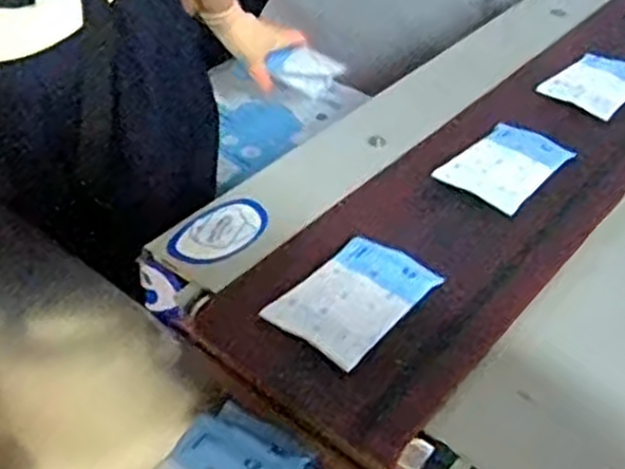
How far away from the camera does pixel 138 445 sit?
0.996 meters

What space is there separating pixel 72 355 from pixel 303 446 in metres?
0.412

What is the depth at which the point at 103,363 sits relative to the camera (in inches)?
39.17

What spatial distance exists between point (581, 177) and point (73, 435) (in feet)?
2.121

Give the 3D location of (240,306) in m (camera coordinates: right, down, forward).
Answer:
(-0.061, 0.059, 0.689)

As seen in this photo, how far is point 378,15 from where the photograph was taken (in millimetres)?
1665

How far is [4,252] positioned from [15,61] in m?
0.218

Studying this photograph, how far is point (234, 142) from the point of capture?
123.2cm

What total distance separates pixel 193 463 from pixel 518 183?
405mm

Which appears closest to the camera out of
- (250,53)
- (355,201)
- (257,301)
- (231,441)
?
(231,441)

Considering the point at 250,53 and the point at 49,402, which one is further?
the point at 250,53

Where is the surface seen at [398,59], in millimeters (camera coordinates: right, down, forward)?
(186, -378, 1733)

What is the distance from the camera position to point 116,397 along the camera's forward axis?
99.6 cm

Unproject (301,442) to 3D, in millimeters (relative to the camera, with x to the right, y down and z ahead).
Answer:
(-9, 168, 686)

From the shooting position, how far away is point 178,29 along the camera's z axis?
89.4cm

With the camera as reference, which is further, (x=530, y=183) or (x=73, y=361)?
(x=73, y=361)

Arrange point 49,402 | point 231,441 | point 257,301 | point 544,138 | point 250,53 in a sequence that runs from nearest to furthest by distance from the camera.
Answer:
point 231,441 → point 257,301 → point 544,138 → point 49,402 → point 250,53

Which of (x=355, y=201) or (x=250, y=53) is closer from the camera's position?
(x=355, y=201)

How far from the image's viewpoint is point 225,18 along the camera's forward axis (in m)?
1.070

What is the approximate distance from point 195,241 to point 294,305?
0.437ft

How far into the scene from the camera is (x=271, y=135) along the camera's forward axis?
4.190 ft

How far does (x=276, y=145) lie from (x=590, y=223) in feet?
1.897

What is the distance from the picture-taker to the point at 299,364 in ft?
2.242
